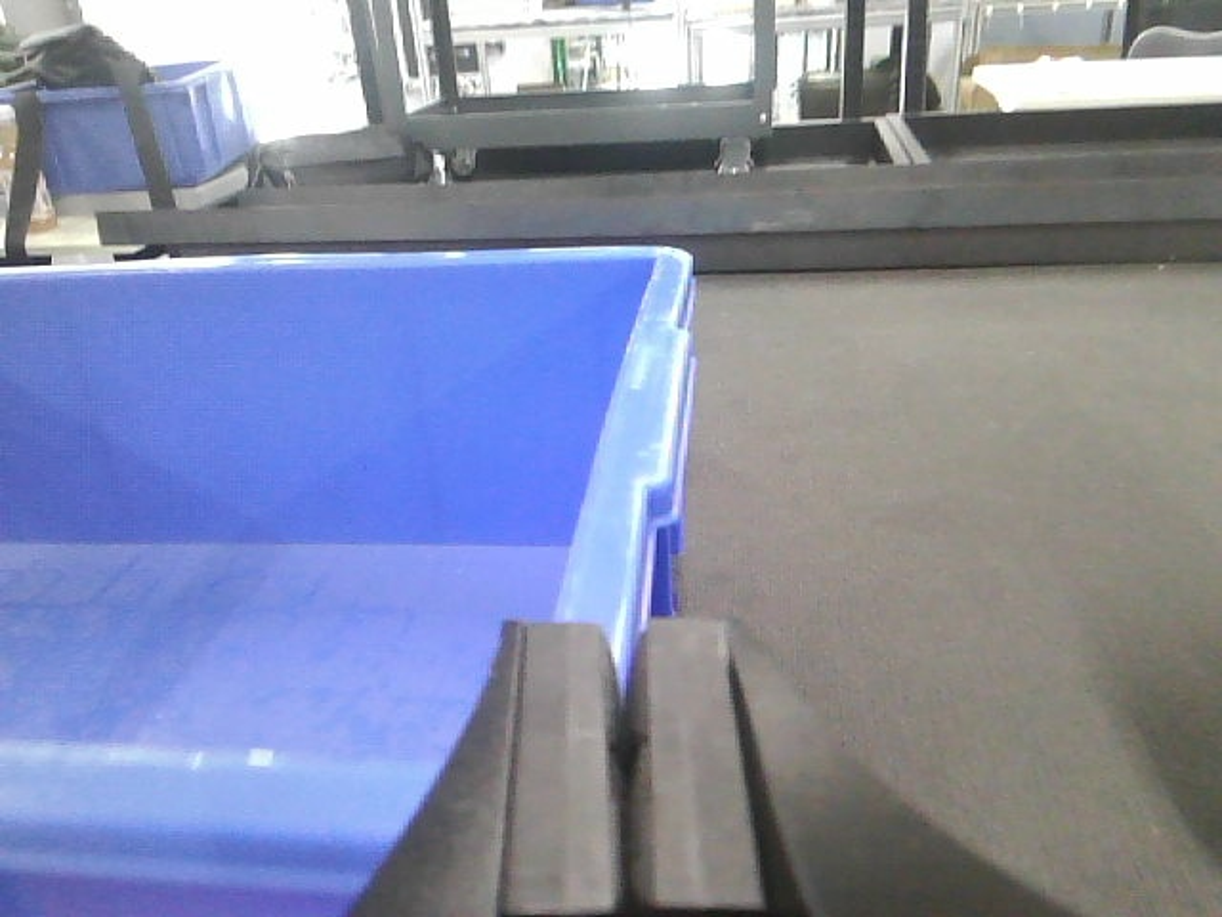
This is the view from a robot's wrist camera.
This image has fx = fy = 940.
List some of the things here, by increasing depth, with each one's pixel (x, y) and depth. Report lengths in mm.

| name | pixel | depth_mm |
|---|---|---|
| blue plastic bin | [270, 528] | 557 |
| blue plastic bin | [197, 113] | 1674 |

